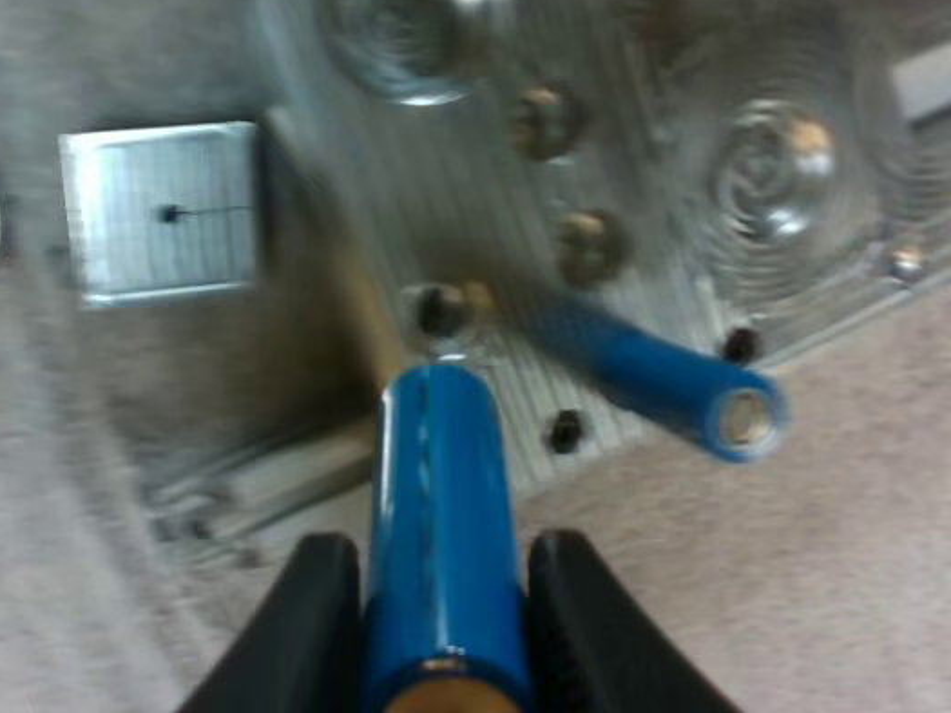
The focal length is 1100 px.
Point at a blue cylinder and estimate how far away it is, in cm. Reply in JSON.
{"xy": [446, 599], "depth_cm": 9.8}
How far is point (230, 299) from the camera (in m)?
0.286
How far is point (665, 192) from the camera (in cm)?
24.9
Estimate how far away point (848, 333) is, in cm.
26.7
